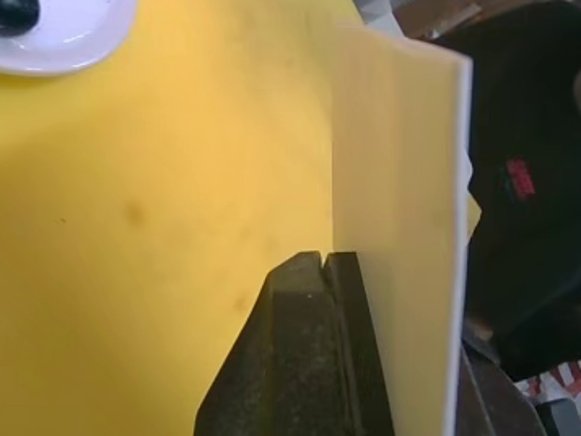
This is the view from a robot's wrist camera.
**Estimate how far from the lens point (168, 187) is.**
Approximately 7.0 in.

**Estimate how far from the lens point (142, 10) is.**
Approximately 8.0 in.

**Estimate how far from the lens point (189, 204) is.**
Approximately 7.3 in.

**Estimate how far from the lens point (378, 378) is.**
Approximately 2.5 in.

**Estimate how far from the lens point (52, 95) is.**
Approximately 6.1 in.

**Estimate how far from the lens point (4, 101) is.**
Approximately 5.5 in.

